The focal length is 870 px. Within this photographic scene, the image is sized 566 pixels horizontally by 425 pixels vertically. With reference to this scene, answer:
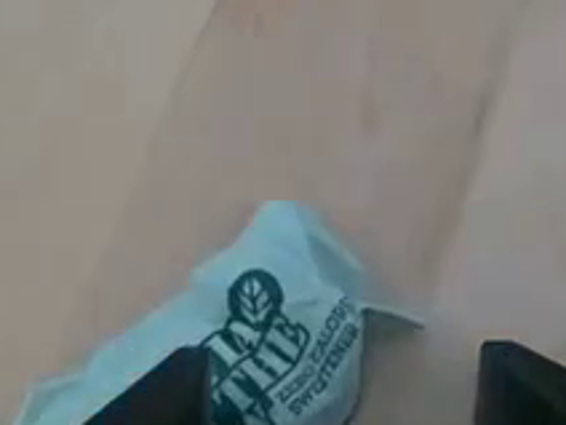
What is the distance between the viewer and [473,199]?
11.3 cm

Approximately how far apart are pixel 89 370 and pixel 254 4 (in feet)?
0.191

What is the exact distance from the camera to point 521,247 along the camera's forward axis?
0.361 ft

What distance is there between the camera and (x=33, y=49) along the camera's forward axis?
13.2cm

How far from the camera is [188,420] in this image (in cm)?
8.5

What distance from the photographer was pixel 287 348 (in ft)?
0.339

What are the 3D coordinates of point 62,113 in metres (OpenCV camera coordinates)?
(-0.033, -0.015, 0.127)

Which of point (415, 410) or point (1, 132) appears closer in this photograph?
point (415, 410)

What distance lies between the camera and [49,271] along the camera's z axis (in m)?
0.119

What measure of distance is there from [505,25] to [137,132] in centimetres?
5.4

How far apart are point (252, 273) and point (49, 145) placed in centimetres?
4.0

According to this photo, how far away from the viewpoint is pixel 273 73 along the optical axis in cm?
12.4

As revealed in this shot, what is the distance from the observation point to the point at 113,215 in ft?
0.396

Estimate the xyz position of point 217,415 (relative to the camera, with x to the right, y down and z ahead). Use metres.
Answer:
(-0.008, 0.024, 0.102)

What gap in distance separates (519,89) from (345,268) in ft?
0.114

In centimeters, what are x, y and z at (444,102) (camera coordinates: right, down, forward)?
(2.2, -1.5, 11.8)

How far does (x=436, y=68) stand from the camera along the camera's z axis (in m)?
0.120

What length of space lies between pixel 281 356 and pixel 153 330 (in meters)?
0.017

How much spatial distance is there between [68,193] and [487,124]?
0.059 m

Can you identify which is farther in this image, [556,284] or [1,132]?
[1,132]
